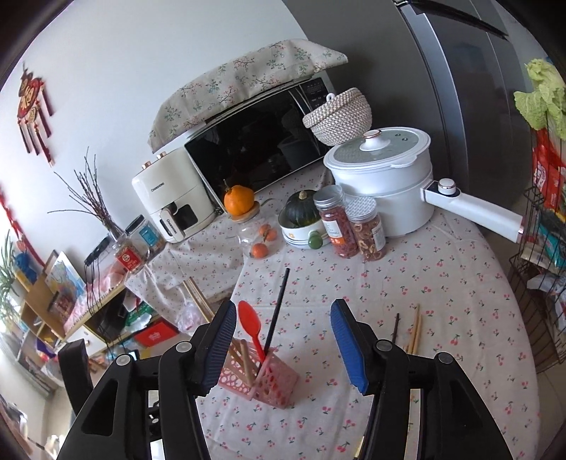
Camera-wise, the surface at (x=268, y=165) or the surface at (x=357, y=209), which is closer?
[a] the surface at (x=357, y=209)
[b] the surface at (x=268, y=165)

[a] the surface at (x=357, y=209)

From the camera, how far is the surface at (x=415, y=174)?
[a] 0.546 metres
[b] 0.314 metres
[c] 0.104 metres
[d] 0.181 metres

[b] 0.314 metres

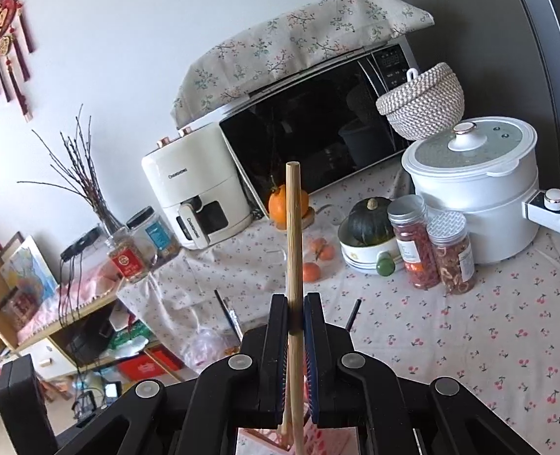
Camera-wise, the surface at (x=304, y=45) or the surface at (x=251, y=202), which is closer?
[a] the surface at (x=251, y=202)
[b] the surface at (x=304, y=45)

[b] the surface at (x=304, y=45)

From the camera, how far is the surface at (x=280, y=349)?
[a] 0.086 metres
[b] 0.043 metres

[a] 0.086 metres

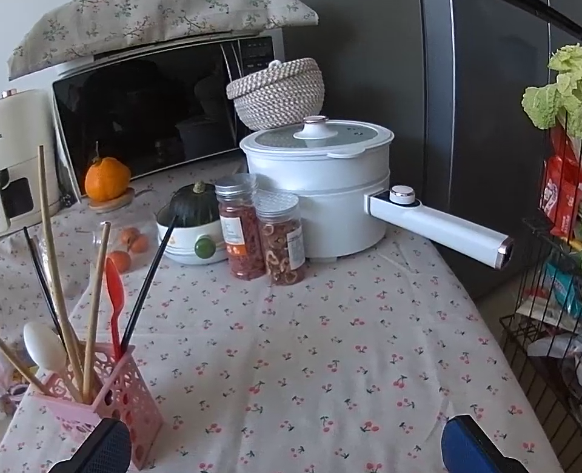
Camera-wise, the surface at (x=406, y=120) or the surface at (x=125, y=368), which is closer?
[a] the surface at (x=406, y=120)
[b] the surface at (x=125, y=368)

[b] the surface at (x=125, y=368)

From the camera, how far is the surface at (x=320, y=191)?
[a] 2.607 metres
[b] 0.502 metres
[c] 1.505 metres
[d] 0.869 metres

[b] 0.502 metres

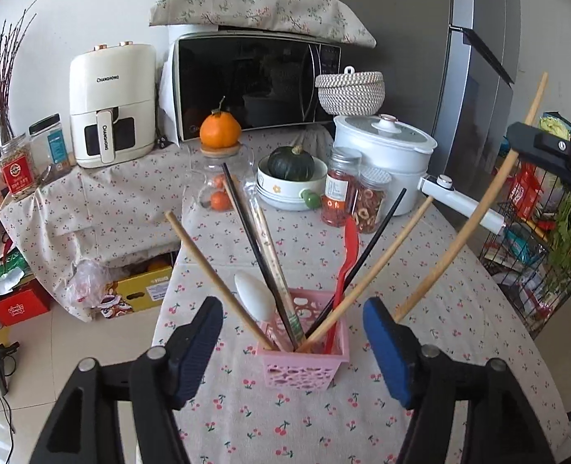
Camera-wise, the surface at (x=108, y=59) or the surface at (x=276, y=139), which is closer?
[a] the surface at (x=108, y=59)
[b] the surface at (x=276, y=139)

[a] the surface at (x=108, y=59)

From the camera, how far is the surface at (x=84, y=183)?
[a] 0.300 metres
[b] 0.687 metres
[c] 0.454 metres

[c] 0.454 metres

